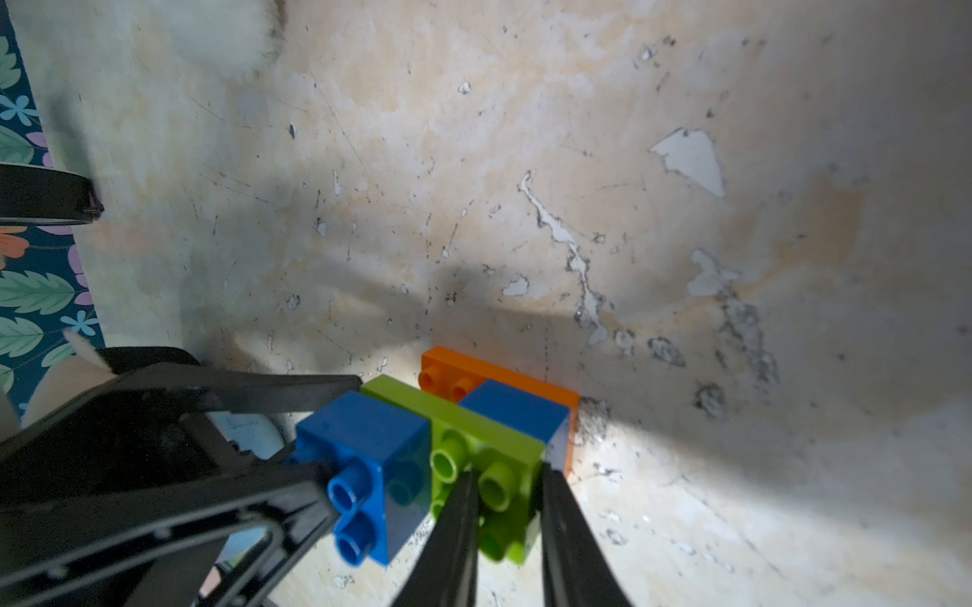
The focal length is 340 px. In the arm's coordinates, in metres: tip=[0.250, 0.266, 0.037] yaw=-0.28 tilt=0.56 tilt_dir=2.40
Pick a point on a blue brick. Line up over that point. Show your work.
Blue brick: at (534, 416)
Spot straight below the gripper: (501, 490)
Gap right in the picture: about 0.004 m
Gap up in the picture: about 0.018 m
Picture right, in the arm's axes = (cos(yaw), sin(yaw)) = (cos(-0.28), sin(-0.28)) = (0.961, -0.276)
Picture up, in the arm's axes = (-sin(yaw), cos(yaw)) = (0.276, 0.961)
Move = gap right * picture right + gap up * picture up = 0.004 * (0.961, -0.276) + 0.018 * (0.276, 0.961) = (0.009, 0.016) m
New position = tip + move = (0.250, 0.266) + (0.009, 0.016) = (0.259, 0.282) m
Length of the move = sqrt(0.009^2 + 0.016^2) = 0.018 m
Lined up before the move (within 0.02 m)? 0.018 < 0.02, so yes
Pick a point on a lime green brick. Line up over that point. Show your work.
Lime green brick: at (474, 443)
Spot straight below the gripper: (501, 490)
Gap right in the picture: about -0.004 m
Gap up in the picture: about 0.018 m
Picture right, in the arm's axes = (cos(yaw), sin(yaw)) = (cos(-0.28), sin(-0.28)) = (0.961, -0.276)
Picture up, in the arm's axes = (-sin(yaw), cos(yaw)) = (0.276, 0.961)
Move = gap right * picture right + gap up * picture up = -0.004 * (0.961, -0.276) + 0.018 * (0.276, 0.961) = (0.001, 0.018) m
New position = tip + move = (0.250, 0.266) + (0.001, 0.018) = (0.251, 0.284) m
Length of the move = sqrt(0.001^2 + 0.018^2) = 0.018 m
Lined up before the move (within 0.02 m)? 0.018 < 0.02, so yes
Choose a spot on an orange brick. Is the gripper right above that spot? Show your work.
Orange brick: at (453, 374)
Spot straight below the gripper: (501, 490)
Gap right in the picture: about -0.032 m
Gap up in the picture: about 0.017 m
Picture right, in the arm's axes = (cos(yaw), sin(yaw)) = (cos(-0.28), sin(-0.28)) = (0.961, -0.276)
Picture up, in the arm's axes = (-sin(yaw), cos(yaw)) = (0.276, 0.961)
Move = gap right * picture right + gap up * picture up = -0.032 * (0.961, -0.276) + 0.017 * (0.276, 0.961) = (-0.026, 0.025) m
New position = tip + move = (0.250, 0.266) + (-0.026, 0.025) = (0.224, 0.291) m
Length of the move = sqrt((-0.026)^2 + 0.025^2) = 0.036 m
Lined up (within 0.02 m)? 0.036 >= 0.02, so no
